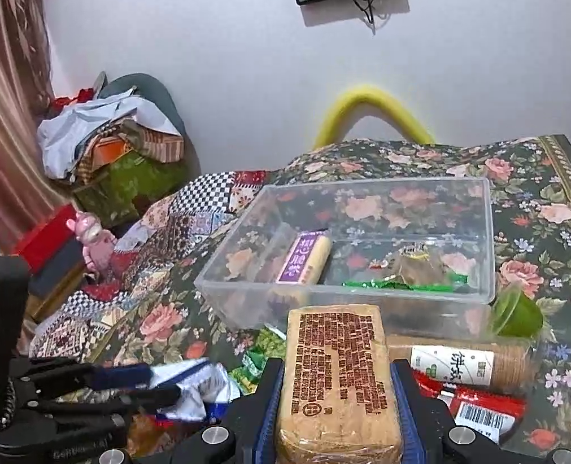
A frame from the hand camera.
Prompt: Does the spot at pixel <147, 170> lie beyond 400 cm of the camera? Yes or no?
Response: No

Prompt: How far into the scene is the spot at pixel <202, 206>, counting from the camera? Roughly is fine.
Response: Approximately 103 cm

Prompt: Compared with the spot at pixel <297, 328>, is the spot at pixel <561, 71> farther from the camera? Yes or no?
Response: Yes

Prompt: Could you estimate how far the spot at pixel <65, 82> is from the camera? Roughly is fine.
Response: Approximately 177 cm

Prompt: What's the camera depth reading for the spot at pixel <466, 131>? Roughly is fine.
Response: Approximately 128 cm

